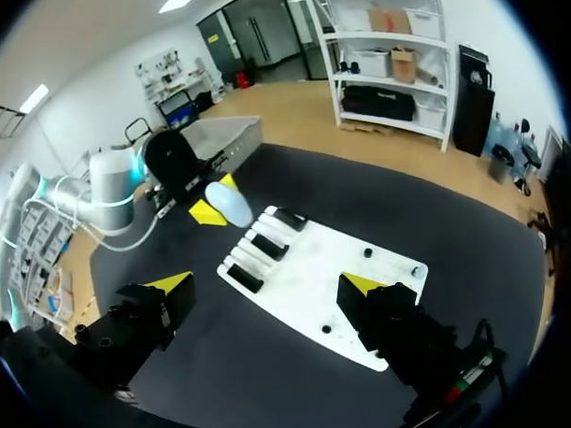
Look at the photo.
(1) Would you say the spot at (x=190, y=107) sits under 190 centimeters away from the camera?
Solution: No.
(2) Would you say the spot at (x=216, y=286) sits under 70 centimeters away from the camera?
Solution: Yes.
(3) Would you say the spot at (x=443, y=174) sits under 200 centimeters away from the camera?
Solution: Yes.
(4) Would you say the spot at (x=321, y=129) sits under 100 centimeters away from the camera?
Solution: No.
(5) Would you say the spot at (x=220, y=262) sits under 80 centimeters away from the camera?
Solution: Yes.
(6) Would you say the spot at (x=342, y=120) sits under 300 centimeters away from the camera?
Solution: Yes.
